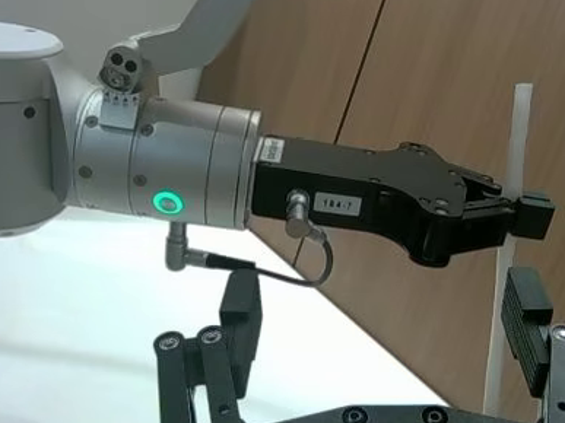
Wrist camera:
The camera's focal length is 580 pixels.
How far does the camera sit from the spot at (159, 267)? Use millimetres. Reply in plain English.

The distance between the lens and the spot at (159, 267) is 725 millimetres.

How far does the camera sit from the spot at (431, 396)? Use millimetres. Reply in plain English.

The distance between the lens and the spot at (431, 396) is 600 millimetres.

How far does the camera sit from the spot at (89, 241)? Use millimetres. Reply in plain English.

The distance between the lens and the spot at (89, 241) is 745 millimetres.

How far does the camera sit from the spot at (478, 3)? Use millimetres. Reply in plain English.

The distance between the lens and the spot at (478, 3) is 609 millimetres.

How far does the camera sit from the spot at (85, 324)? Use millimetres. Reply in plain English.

The distance between the lens and the spot at (85, 324) is 574 millimetres.

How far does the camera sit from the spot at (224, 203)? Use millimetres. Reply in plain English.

The distance between the lens and the spot at (224, 203) is 263 millimetres.

